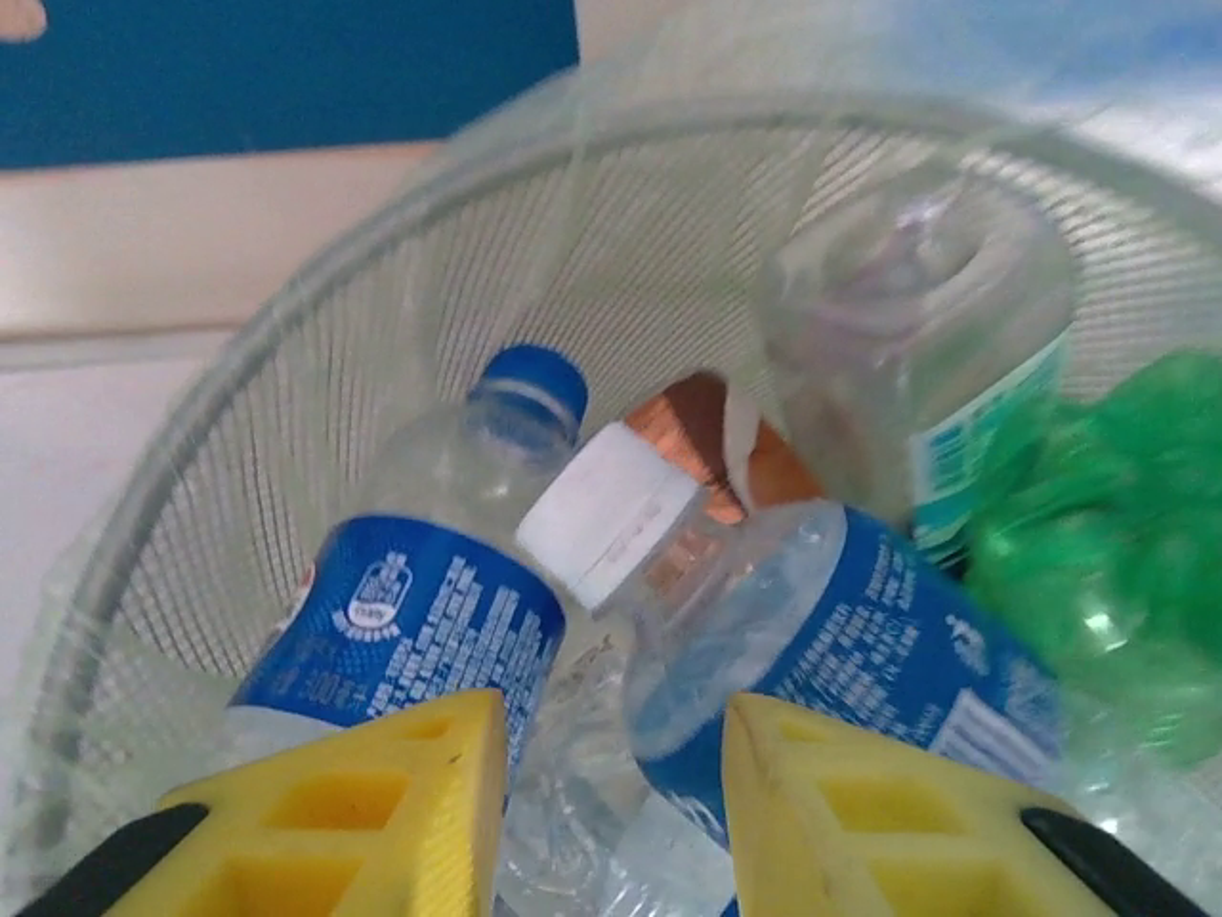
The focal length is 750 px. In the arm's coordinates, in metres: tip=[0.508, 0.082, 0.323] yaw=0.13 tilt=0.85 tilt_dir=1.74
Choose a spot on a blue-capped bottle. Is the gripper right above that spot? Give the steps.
Blue-capped bottle: at (422, 606)
Spot straight below the gripper: (625, 736)
Gap right in the picture: about -0.036 m
Gap up in the picture: about 0.022 m
Picture right, in the arm's axes = (cos(yaw), sin(yaw)) = (cos(0.13), sin(0.13)) = (0.992, 0.130)
Picture up, in the arm's axes = (-sin(yaw), cos(yaw)) = (-0.130, 0.992)
Move = gap right * picture right + gap up * picture up = -0.036 * (0.992, 0.130) + 0.022 * (-0.130, 0.992) = (-0.039, 0.017) m
New position = tip + move = (0.508, 0.082) + (-0.039, 0.017) = (0.469, 0.099) m
Length of the move = sqrt((-0.039)^2 + 0.017^2) = 0.043 m
Lined up (within 0.02 m)? 0.043 >= 0.02, so no
